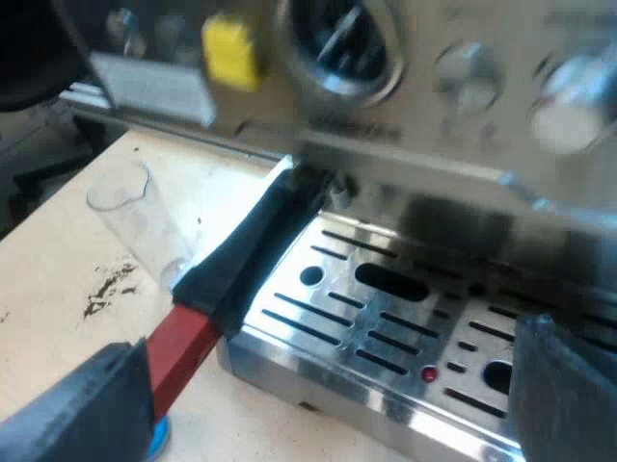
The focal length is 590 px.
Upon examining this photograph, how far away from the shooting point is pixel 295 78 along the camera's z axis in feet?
0.68

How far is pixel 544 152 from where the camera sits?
0.555 ft

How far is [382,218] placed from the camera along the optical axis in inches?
16.81

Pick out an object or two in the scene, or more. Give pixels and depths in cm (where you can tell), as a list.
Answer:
- round dial [342, 44]: 19.0 cm
- clear measuring glass [135, 217]
- pale table [58, 289]: 56.2 cm
- drip tray [386, 327]: 37.7 cm
- yellow tag [231, 48]: 20.5 cm

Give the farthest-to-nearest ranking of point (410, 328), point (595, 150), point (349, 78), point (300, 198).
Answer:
point (410, 328) > point (300, 198) > point (349, 78) > point (595, 150)

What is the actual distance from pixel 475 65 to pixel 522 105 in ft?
0.06

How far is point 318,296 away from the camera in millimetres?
407

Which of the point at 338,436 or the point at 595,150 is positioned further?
the point at 338,436

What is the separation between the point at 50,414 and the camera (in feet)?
0.25

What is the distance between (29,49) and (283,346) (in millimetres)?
1204

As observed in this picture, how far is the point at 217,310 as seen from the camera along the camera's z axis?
0.827 ft

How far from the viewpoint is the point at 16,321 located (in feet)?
1.79

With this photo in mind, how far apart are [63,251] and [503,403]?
459 millimetres

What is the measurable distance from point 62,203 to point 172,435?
0.34 m

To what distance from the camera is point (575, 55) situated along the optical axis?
145mm

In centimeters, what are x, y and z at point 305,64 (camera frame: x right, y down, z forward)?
(-0.4, -6.0, 19.8)

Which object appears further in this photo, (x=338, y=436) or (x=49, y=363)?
(x=49, y=363)

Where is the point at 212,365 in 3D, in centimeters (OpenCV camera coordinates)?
(-8.1, 9.7, 46.0)
